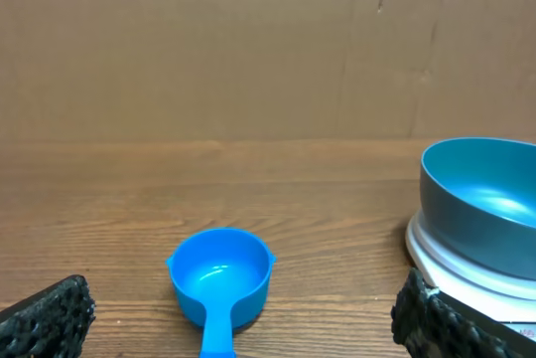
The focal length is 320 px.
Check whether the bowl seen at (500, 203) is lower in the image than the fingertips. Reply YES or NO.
NO

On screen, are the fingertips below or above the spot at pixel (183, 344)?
above

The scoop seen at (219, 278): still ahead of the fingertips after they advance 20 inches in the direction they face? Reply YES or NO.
NO

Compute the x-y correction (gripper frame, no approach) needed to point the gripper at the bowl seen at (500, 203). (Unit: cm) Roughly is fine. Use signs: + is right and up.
[+27, -10]

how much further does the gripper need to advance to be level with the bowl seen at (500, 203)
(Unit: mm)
231

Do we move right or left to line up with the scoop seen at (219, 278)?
left

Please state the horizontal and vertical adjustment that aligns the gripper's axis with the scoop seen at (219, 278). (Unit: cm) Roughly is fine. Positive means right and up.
[-3, -15]

